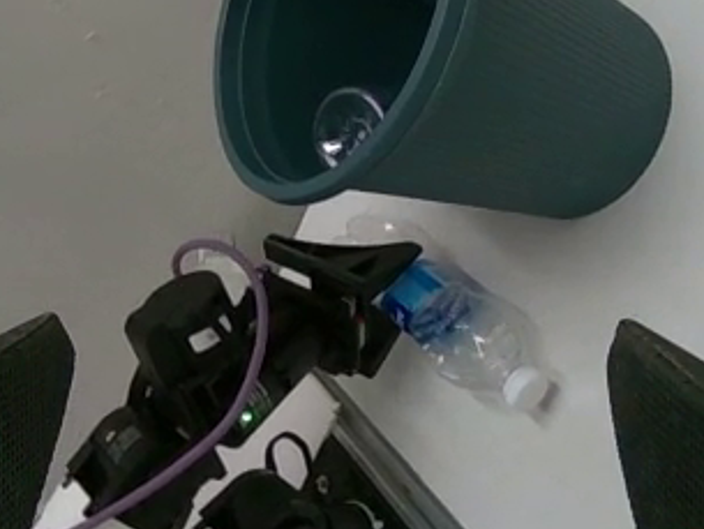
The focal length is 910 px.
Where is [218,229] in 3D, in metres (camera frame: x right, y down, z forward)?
(-0.138, -0.037, 0.945)

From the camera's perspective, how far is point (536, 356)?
67.3 centimetres

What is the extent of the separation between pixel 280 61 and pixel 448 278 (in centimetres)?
21.1

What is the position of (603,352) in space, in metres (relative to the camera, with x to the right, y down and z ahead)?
(0.175, 0.061, 0.628)

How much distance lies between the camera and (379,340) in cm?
72.3

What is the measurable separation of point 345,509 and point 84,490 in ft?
0.755

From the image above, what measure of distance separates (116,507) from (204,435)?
7.0 centimetres

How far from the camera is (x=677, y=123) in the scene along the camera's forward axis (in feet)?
1.986

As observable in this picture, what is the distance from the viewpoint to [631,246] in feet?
2.036

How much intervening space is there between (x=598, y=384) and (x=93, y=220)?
494mm

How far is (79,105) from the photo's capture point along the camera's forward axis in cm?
79.7

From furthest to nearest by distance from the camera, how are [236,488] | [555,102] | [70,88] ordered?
[70,88]
[236,488]
[555,102]

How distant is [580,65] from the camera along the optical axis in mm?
529

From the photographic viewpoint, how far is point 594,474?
620 mm

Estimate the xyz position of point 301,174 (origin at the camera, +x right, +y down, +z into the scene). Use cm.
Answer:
(-3.1, -5.7, 56.7)

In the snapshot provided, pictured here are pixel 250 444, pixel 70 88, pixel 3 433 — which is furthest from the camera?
pixel 250 444

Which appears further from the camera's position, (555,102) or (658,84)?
(658,84)

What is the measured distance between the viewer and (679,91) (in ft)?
1.991

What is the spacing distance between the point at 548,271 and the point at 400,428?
199 millimetres

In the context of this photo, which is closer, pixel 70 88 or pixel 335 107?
pixel 335 107

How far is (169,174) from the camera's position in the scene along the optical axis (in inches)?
34.70

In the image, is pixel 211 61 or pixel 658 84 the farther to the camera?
pixel 211 61

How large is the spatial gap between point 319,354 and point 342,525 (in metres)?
0.149
